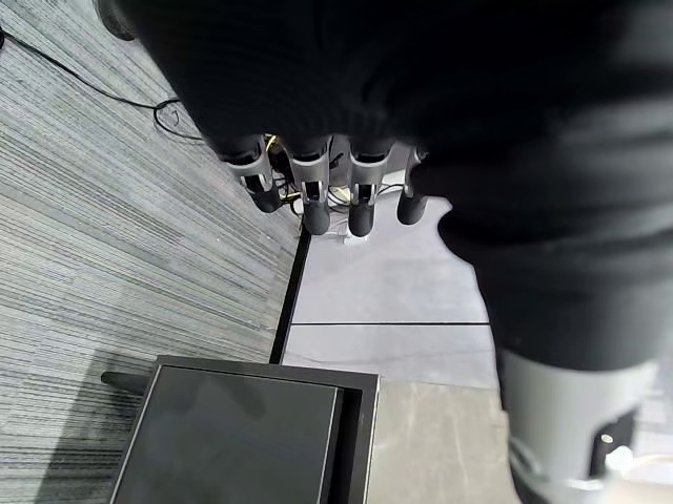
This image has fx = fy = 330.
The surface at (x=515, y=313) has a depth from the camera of 0.070 metres.
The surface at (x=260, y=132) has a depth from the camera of 0.082 metres.
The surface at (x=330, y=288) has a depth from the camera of 0.966 metres.
